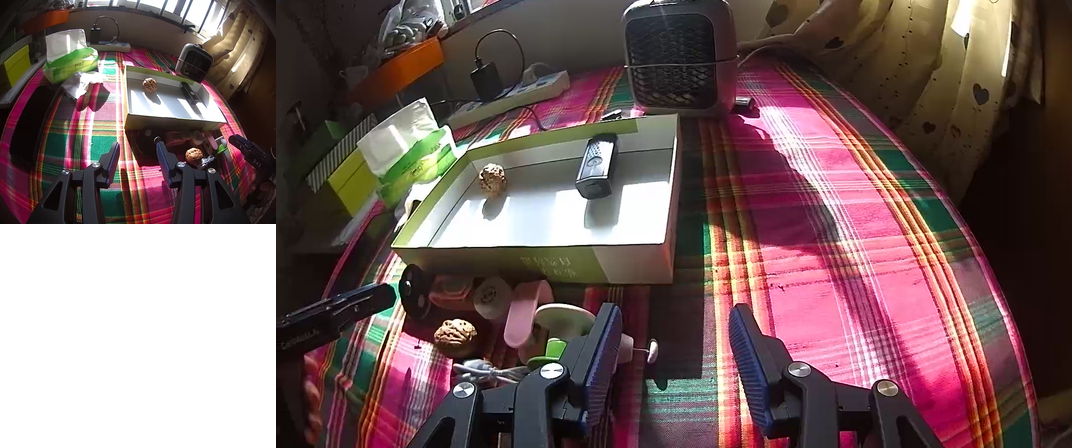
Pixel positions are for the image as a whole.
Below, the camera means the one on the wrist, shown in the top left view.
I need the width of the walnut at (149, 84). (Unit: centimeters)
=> To fit around the walnut at (149, 84), the fingers should spread 2.8 centimetres.
